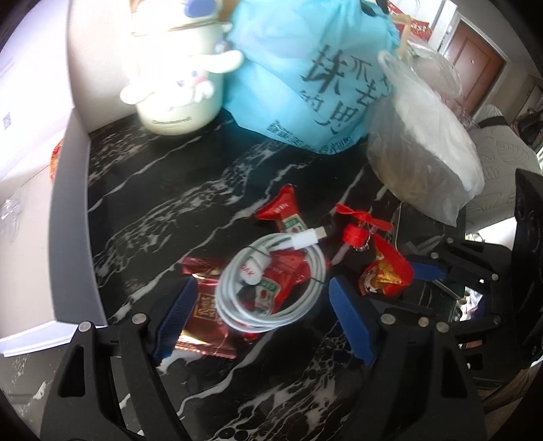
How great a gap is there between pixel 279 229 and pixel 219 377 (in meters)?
0.12

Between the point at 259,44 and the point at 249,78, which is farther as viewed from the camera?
the point at 249,78

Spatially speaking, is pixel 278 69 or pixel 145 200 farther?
pixel 145 200

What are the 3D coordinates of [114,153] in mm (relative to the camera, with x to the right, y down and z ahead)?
(-166, -71, 180)

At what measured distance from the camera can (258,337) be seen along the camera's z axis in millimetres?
127

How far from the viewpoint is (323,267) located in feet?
0.42

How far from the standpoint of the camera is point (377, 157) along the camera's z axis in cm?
19.9

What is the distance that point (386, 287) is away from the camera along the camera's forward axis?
11.4cm

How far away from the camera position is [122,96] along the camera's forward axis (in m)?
0.12

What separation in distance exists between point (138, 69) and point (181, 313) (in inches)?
7.07

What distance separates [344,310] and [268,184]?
0.423ft

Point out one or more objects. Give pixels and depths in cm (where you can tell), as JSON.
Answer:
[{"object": "black marble table", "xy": [142, 189], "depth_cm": 16.5}, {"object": "coiled white cable", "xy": [267, 281]}]

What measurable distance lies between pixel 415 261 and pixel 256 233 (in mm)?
129

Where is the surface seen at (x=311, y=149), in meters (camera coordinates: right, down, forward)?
(0.048, -0.071, 0.202)

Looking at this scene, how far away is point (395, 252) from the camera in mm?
122

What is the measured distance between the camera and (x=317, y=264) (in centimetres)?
13.2

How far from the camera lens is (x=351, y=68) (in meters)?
0.11

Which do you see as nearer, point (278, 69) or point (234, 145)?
point (278, 69)
